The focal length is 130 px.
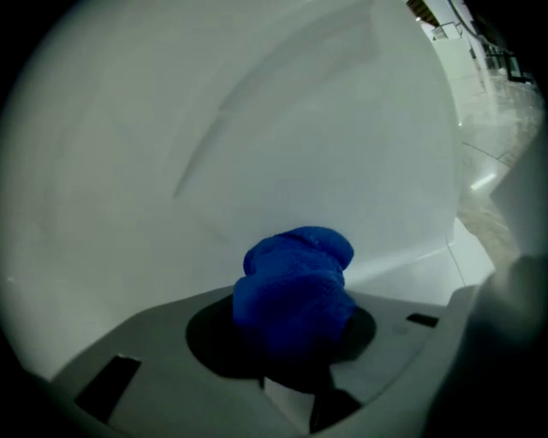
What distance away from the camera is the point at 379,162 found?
0.063 meters

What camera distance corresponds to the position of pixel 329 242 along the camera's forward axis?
102 millimetres

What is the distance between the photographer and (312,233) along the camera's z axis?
10.1cm

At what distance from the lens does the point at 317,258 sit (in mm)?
93

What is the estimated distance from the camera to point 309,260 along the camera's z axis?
90 millimetres

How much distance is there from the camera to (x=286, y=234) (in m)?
0.099

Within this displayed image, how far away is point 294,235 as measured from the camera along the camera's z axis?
100mm

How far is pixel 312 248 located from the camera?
0.327ft

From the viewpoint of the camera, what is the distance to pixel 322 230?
10.0 cm
